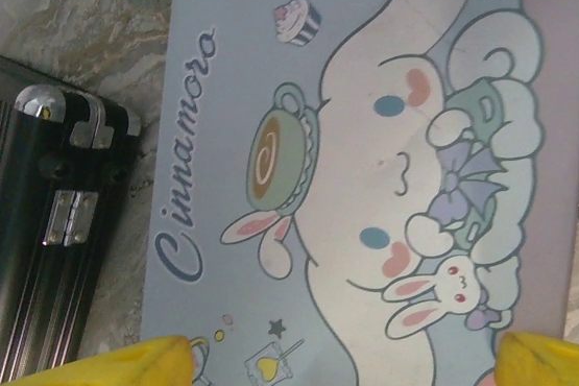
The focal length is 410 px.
estimated depth of the pastel cartoon tin near x=366, y=161: 105 mm
L/R offset to the pastel cartoon tin near x=366, y=161: 5 mm to the right
